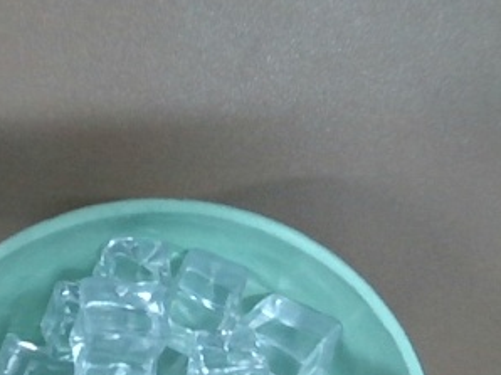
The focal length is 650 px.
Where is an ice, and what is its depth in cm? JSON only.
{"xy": [300, 337], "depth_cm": 18.3}
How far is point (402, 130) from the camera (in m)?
0.197
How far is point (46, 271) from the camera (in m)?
0.182
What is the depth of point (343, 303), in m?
0.169
